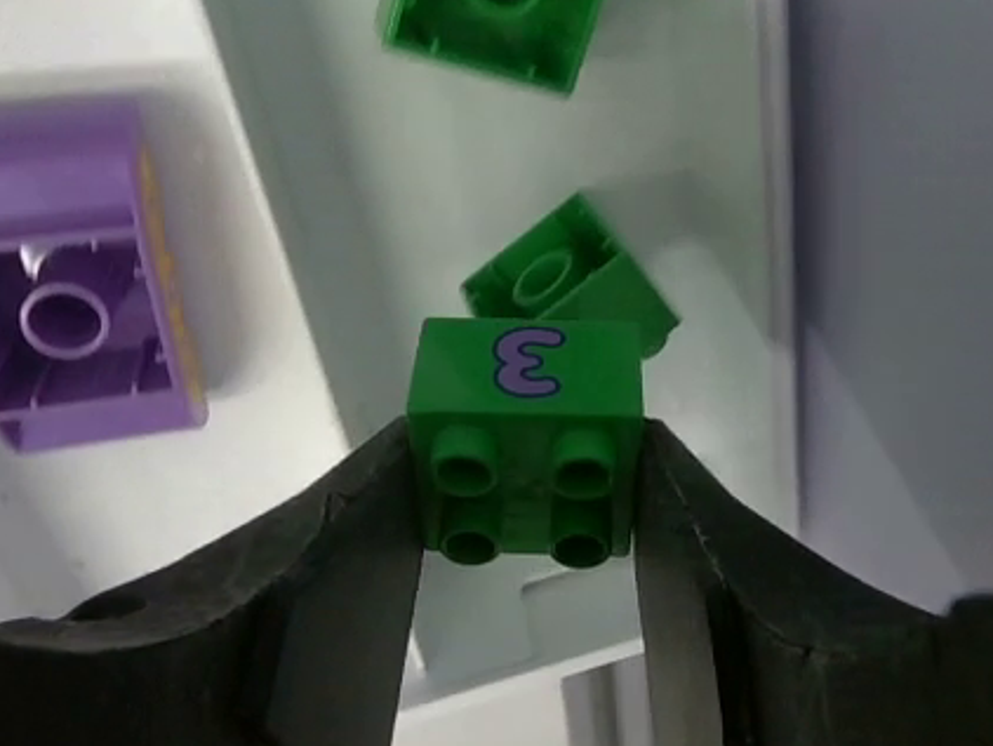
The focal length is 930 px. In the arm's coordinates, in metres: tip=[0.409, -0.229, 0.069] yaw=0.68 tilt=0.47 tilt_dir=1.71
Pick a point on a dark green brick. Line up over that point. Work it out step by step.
Dark green brick: pixel (565, 269)
Where the gripper would land: (526, 436)
Gap right in the image: about 0.012 m
Gap up in the image: about 0.017 m
Image right, in the arm's axes = (cos(yaw), sin(yaw)) = (cos(0.68), sin(0.68)) = (0.778, 0.629)
Image up, in the arm's axes = (-sin(yaw), cos(yaw)) = (-0.629, 0.778)
Move = gap right * image right + gap up * image up = 0.012 * (0.778, 0.629) + 0.017 * (-0.629, 0.778) = (-0.001, 0.021) m
New position = tip + move = (0.409, -0.229) + (-0.001, 0.021) = (0.408, -0.208) m
Distance to move = sqrt((-0.001)^2 + 0.021^2) = 0.021 m
Lined up before moving (within 0.02 m)? 0.021 >= 0.02, so no
